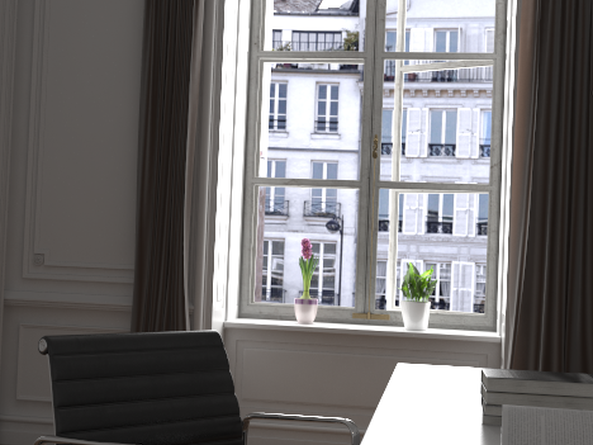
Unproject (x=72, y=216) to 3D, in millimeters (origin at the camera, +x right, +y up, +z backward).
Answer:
(-1192, 34, -5912)

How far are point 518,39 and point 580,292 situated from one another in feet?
4.18

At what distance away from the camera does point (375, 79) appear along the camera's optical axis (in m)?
6.38

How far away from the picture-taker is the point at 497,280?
627 centimetres

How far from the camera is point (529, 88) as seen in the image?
18.1ft

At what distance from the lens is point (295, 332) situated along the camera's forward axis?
20.0 feet

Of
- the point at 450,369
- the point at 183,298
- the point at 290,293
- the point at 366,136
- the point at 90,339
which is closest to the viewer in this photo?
the point at 90,339

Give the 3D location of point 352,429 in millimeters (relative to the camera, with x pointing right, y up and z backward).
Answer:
(115, -423, -2311)

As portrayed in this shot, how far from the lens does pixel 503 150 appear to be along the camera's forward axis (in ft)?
20.0

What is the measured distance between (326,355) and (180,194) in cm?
119

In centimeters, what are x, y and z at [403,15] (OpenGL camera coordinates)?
(65, 126, -685)

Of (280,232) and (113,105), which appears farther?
(280,232)

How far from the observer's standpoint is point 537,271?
17.8 ft

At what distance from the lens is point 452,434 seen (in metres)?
2.32

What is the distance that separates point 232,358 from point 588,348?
1.88m

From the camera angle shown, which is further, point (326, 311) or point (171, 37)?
point (326, 311)

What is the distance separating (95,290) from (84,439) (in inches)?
155

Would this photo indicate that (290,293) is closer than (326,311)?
No

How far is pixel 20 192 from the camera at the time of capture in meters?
5.96

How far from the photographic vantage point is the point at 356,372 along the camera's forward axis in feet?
19.8

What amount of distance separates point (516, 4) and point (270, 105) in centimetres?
389

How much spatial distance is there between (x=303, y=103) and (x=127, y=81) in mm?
3552

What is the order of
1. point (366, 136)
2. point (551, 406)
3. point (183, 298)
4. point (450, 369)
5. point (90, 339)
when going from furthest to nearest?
point (366, 136)
point (183, 298)
point (450, 369)
point (551, 406)
point (90, 339)
